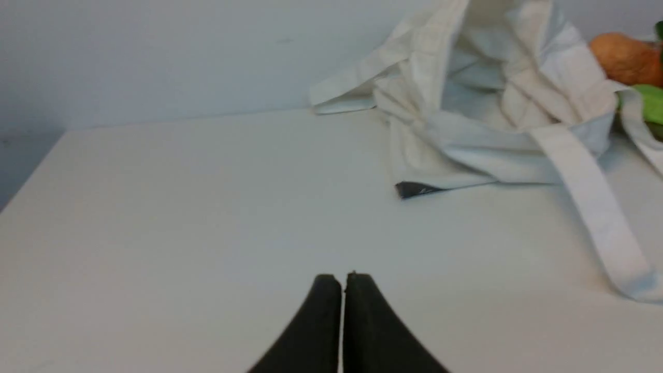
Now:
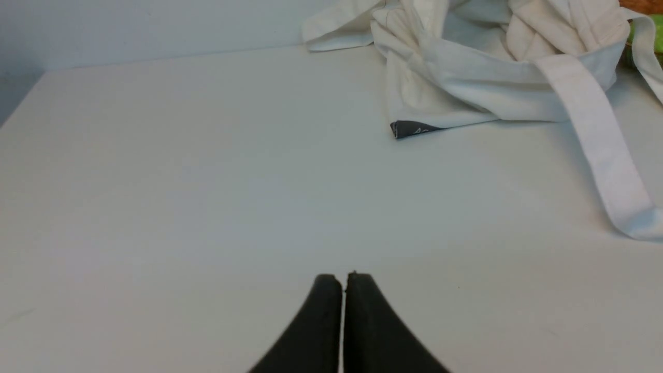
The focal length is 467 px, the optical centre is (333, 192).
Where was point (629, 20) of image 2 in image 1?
[616, 92]
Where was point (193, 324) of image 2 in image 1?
out of view
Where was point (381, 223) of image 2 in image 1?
[388, 284]
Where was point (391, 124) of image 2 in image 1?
[396, 185]
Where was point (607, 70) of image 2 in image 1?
[599, 137]
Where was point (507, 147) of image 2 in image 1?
[508, 209]
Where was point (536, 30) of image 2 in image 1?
[531, 97]
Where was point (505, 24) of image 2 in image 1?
[501, 90]
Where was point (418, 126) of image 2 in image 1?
[422, 187]
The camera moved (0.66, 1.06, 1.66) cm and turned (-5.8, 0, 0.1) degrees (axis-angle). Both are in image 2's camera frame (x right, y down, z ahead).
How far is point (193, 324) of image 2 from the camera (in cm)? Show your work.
Same point in image 1: out of view, so can't triangulate
Depth by eye ≈ 27.7 cm
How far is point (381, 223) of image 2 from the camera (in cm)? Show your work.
Same point in image 1: (388, 284)
Lens distortion: small
Without the rotation = (388, 284) rotated by (5.8, 0, -0.1) degrees = (387, 236)
Disparity in y = 236 - 223 = 13 px
Pixels from centre = 236 - 192 = 44 px
Depth = (focal length × move down - pixels from centre × move ahead) / disparity = (467 × 1.06 - 44 × 1.66) / 13 = (495.02 - 73.04) / 13 = 421.98 / 13 = 32.5 cm
